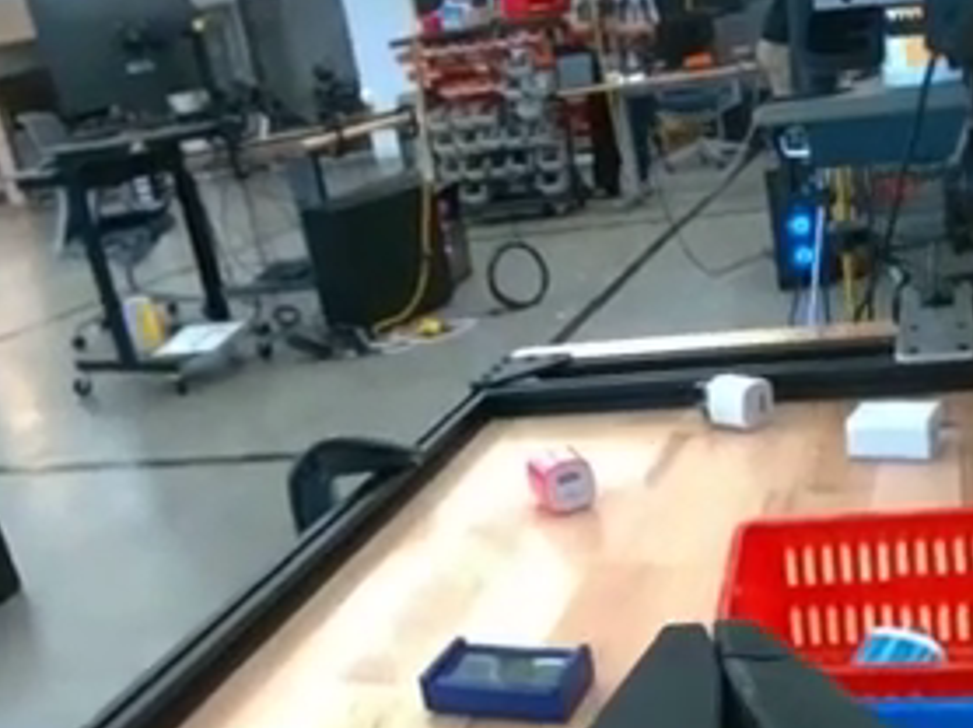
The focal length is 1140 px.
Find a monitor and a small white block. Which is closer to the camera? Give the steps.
Monitor: pixel (120, 50), depth ~ 358.0 cm
Small white block: pixel (890, 425), depth ~ 62.5 cm
Compare the depths: 62.5 < 358.0
Answer: small white block
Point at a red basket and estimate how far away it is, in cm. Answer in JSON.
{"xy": [834, 575], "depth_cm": 44.1}
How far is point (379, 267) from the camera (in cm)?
424.8
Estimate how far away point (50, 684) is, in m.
2.279
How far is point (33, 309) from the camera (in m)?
5.283
